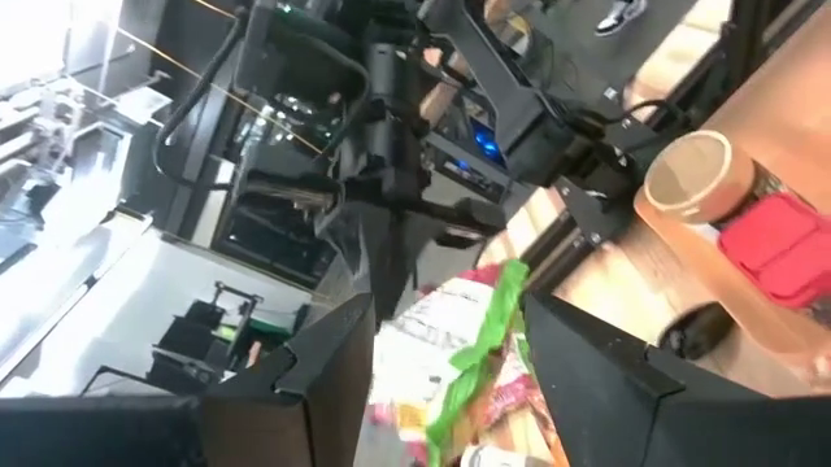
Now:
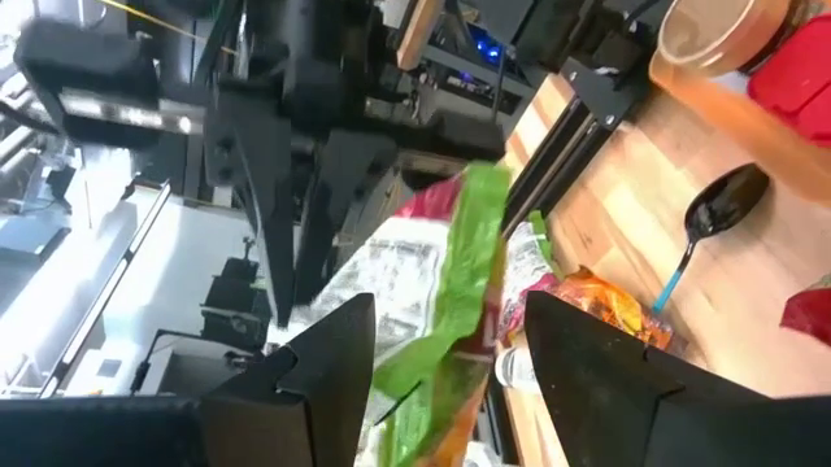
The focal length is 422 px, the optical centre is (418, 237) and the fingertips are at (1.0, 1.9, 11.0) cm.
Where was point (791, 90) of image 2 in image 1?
[753, 251]
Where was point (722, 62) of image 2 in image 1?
[697, 215]
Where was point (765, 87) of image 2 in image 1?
[732, 244]
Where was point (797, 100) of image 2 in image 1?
[759, 261]
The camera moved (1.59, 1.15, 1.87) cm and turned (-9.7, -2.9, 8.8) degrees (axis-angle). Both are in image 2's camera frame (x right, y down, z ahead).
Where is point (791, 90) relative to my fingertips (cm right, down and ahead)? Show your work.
In image 1: (753, 251)
Lens distortion: small
Without the rotation = (753, 251) rotated by (9.7, 2.9, -8.8) degrees = (789, 122)
Shift in y = 122 - 90 = 32 px
Pixels from centre = 122 - 237 = -115 px
Depth = (focal length × move down - pixels from centre × move ahead) / shift = (422 × 1.15 - (-115) × 1.87) / 32 = (485.3 - (-215.05)) / 32 = 700.35 / 32 = 21.9 cm
Right of the camera ≈ 19.7 cm
Down from the camera ≈ -7.8 cm
Offset = (right, down, depth) - fingertips = (19.7, -7.8, 21.9) - (1.0, 1.9, 11.0) = (18.7, -9.7, 10.9) cm
Would closing now pinch that exact spot? no
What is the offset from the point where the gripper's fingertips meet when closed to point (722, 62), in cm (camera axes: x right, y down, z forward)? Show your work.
In image 1: (697, 215)
Lens distortion: small, but the point shifts too little to triangulate reliably
Estimated depth ≈ 23.2 cm
Right of the camera ≈ 17.0 cm
Down from the camera ≈ -9.8 cm
Offset = (right, down, depth) - fingertips = (17.0, -9.8, 23.2) - (1.0, 1.9, 11.0) = (16.0, -11.7, 12.2) cm
Would closing now pinch that exact spot? no
